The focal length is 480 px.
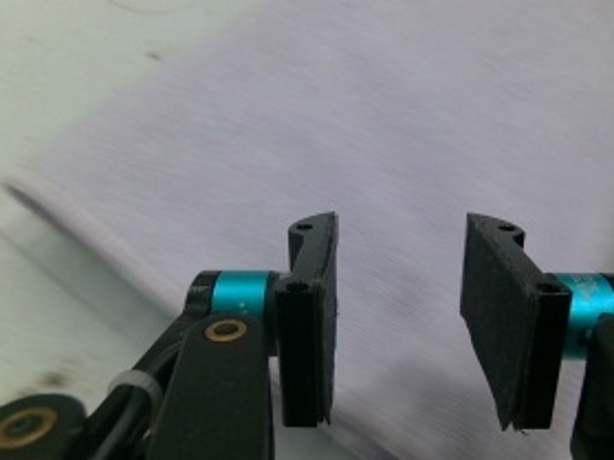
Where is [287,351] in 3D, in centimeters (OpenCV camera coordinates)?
(-0.3, 1.9, 7.5)

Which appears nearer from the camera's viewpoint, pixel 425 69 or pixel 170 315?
pixel 170 315

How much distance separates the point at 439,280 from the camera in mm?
158

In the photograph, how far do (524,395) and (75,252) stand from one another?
0.15 meters

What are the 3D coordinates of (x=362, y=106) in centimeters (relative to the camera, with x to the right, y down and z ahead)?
(2.5, -5.4, 20.9)

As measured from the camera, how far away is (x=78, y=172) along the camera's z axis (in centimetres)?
18.7

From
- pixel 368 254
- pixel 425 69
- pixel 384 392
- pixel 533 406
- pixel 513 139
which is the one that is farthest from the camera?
pixel 425 69

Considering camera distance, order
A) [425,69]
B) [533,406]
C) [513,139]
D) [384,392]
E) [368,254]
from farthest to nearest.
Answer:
[425,69] > [513,139] > [368,254] > [384,392] > [533,406]

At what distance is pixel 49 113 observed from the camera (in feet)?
0.67

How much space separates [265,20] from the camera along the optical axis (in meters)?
0.25

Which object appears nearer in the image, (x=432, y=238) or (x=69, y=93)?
(x=432, y=238)

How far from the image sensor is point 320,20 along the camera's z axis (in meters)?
0.25

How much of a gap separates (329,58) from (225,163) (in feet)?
0.27

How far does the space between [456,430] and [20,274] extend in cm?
14.4

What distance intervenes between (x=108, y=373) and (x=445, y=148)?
0.481ft

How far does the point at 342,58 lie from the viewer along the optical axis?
0.752 feet

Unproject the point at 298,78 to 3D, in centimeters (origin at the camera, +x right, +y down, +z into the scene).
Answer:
(-0.3, -7.0, 22.0)

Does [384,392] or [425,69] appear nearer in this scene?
[384,392]

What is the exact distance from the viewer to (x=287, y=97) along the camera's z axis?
21.2 cm

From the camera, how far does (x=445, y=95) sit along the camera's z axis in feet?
0.70

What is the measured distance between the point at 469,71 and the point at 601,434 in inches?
7.67

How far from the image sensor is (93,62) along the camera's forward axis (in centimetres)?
22.4

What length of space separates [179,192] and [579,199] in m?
0.15
